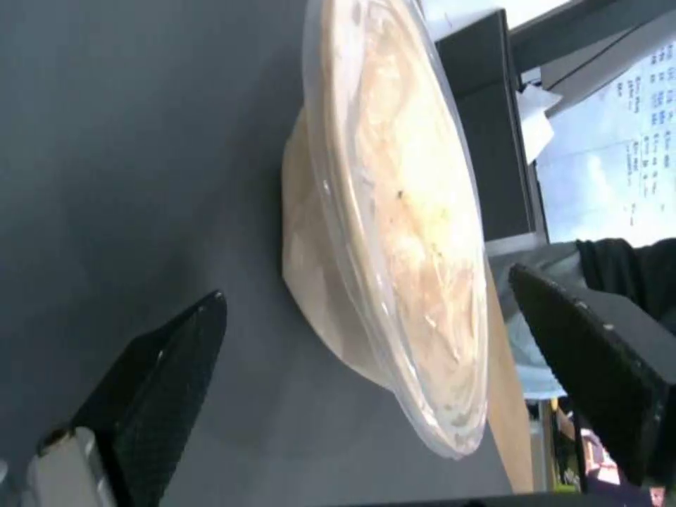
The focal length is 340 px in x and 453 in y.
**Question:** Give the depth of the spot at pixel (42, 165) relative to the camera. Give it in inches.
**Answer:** 3.3 inches

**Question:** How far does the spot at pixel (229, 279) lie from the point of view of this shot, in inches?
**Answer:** 5.1 inches

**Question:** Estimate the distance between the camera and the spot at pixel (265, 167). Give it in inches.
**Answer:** 6.0 inches

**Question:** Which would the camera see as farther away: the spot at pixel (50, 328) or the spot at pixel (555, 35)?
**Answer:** the spot at pixel (555, 35)

